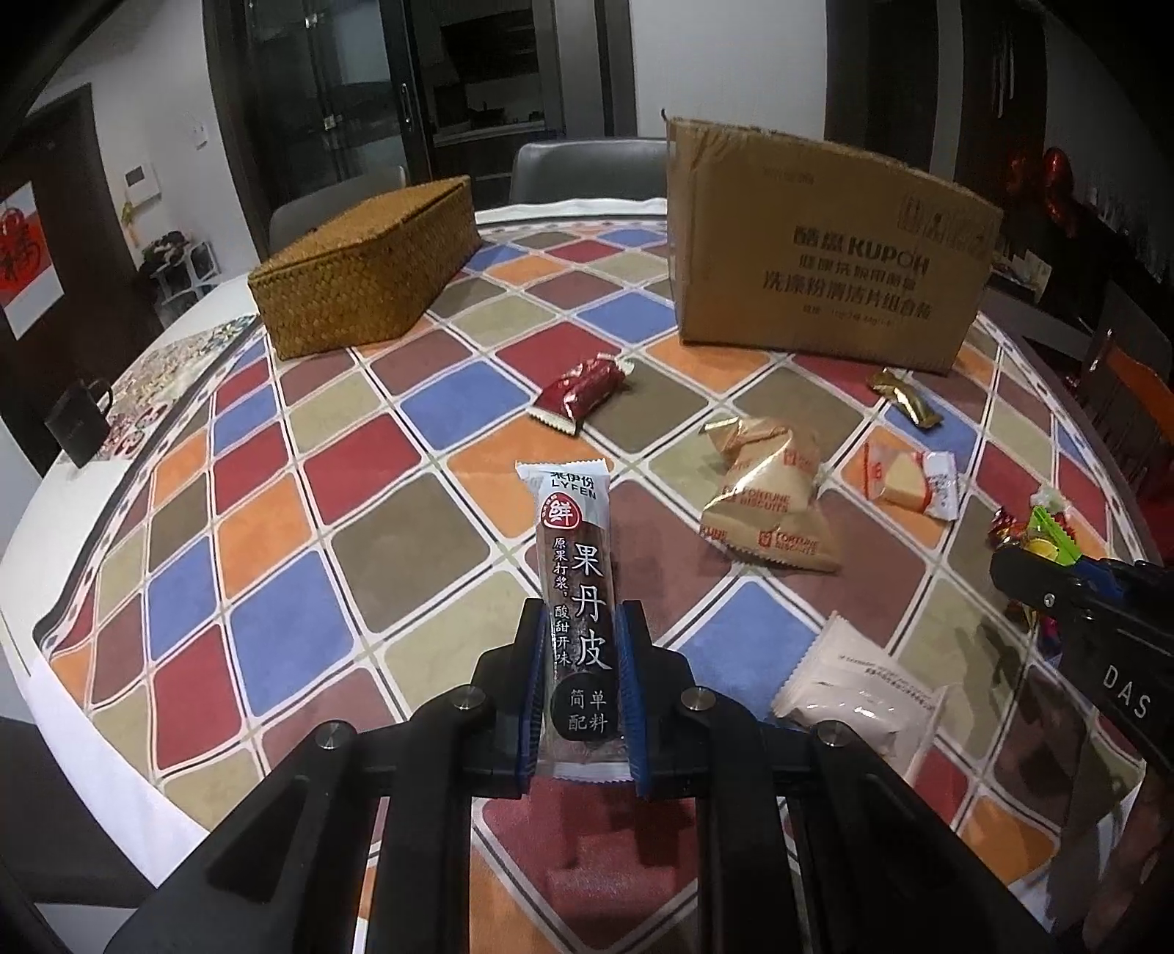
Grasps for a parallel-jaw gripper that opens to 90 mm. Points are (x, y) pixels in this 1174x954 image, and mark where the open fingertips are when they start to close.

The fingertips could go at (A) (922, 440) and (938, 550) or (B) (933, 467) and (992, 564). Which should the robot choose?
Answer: A

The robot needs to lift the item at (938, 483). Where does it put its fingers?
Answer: [[908, 445], [914, 521]]

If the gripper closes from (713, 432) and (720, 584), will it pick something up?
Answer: Yes

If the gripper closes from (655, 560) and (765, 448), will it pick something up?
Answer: No

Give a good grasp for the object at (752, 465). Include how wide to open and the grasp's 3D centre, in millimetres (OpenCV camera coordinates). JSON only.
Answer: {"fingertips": [[687, 492], [834, 509]], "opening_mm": 71, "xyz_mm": [81, 1, 191]}

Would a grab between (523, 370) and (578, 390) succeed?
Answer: No

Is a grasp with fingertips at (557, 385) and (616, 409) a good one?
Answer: Yes

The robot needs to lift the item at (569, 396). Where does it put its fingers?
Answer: [[531, 390], [619, 415]]

